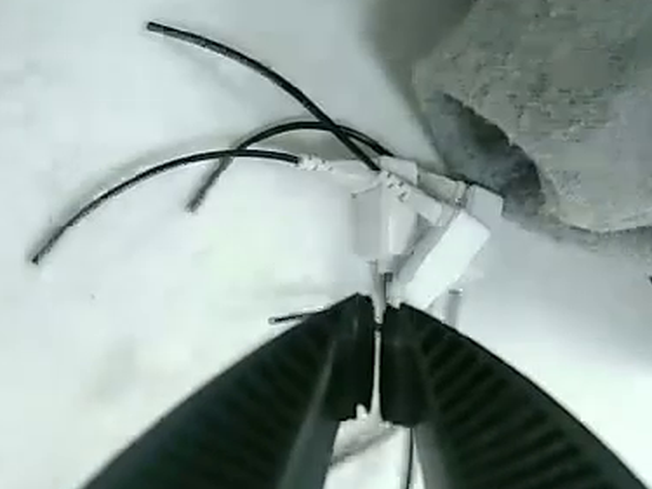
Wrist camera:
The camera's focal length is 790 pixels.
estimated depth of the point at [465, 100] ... 35.4 cm.
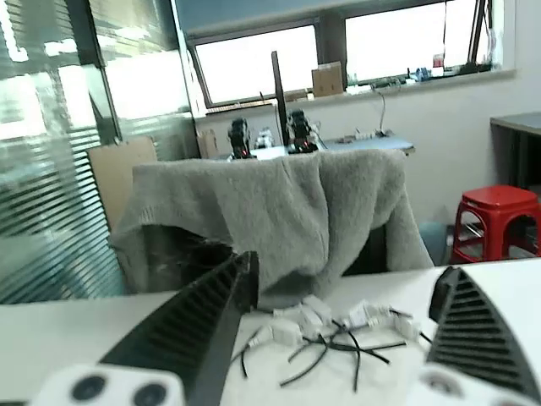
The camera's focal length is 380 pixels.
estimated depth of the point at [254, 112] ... 235.8 cm.
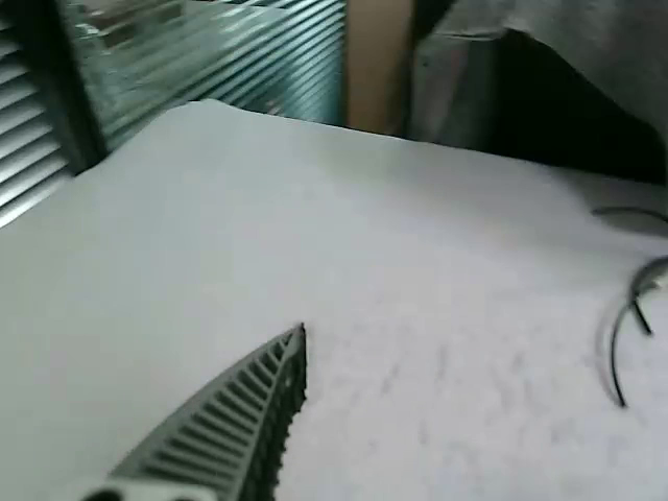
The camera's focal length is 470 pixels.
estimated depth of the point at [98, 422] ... 32.6 cm.
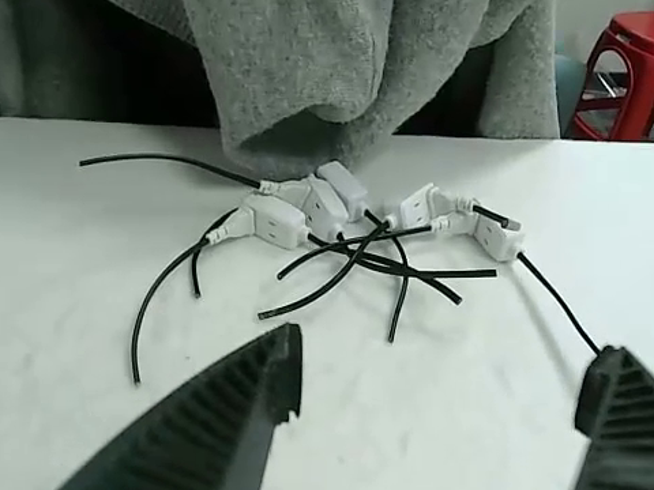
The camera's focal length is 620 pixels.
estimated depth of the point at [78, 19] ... 56.9 cm.
